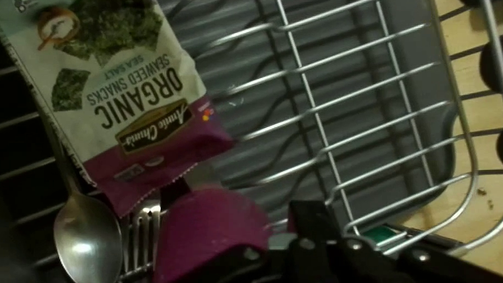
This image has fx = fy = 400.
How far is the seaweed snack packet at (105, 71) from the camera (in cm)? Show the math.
Real span ≈ 8.3 cm
Endpoints: (43, 111), (172, 31)
Apparent span = sqrt((172 - 43)^2 + (111 - 31)^2) = 152 px
Depth = focal length * real span / apparent span = 400 * 8.3 / 152 = 21.8 cm
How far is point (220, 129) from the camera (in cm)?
23.7
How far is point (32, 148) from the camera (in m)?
0.266
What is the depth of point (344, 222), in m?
0.332
